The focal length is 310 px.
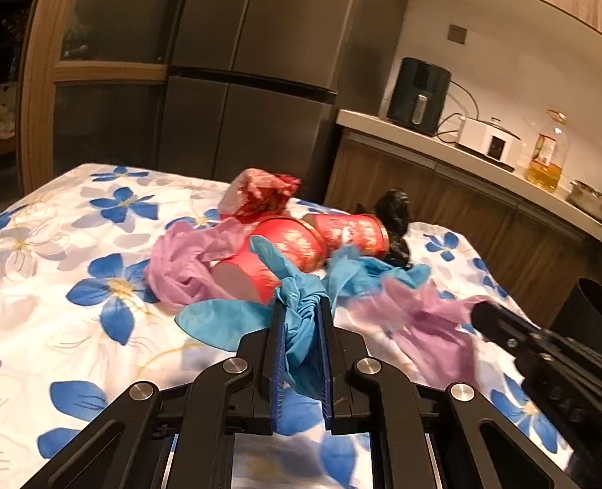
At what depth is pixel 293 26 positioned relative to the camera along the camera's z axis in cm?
73.7

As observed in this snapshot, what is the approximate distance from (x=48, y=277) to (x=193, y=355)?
14.9 cm

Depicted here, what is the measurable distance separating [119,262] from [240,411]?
0.764 ft

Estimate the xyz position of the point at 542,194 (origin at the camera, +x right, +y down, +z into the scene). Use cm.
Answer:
(72.3, -14.2, 69.4)

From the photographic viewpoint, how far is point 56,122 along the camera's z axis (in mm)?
734

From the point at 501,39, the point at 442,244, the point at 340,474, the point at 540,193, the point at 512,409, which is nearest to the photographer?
the point at 340,474

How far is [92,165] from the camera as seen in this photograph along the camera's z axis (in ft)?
1.499

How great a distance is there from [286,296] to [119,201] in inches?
12.84

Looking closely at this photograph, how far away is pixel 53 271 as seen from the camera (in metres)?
0.201

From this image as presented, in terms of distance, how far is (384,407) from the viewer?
0.203ft

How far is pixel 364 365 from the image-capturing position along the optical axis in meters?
0.077

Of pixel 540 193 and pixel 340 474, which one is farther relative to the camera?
pixel 540 193

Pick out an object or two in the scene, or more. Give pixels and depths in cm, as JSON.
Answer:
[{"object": "blue glove", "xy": [295, 300], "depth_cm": 12.0}]

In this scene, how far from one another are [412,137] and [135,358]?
2.899ft

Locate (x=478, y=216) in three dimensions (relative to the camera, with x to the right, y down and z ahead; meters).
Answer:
(0.546, -0.082, 0.826)

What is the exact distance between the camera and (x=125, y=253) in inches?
10.18

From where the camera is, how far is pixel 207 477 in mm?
43

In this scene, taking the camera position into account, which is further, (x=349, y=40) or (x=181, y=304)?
(x=349, y=40)
